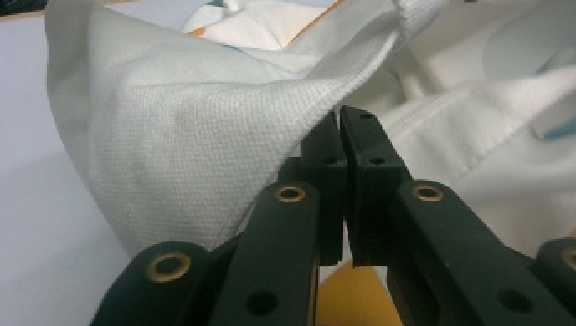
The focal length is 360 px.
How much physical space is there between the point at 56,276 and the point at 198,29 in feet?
0.71

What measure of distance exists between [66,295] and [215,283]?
0.572ft

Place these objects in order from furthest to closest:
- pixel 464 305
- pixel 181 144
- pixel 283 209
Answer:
pixel 181 144, pixel 283 209, pixel 464 305

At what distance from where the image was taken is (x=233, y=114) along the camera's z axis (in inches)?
3.53

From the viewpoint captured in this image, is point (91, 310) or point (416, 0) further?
point (91, 310)

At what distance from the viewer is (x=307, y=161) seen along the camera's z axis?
0.08 meters

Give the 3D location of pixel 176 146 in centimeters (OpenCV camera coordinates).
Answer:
(-2.8, -0.4, 9.4)

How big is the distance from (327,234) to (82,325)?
16.3cm

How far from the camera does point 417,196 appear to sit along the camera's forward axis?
7.2cm

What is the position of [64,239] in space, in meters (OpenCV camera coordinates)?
(-0.126, 0.043, 0.216)

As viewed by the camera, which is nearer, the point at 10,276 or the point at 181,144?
the point at 181,144

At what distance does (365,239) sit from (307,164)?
0.074ft

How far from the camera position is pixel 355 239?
85 millimetres

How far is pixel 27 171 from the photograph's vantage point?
0.24 metres

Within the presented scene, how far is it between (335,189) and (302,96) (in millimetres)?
25

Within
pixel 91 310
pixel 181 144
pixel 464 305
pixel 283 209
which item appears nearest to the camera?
pixel 464 305

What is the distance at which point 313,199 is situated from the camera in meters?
0.07

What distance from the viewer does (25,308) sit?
0.19m

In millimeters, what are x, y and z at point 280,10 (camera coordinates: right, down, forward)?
(-7, -143, 337)

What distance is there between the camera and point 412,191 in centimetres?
7.4

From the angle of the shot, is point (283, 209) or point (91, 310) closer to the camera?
point (283, 209)

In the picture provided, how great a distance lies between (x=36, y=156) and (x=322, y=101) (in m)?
0.24

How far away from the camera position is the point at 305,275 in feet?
0.18
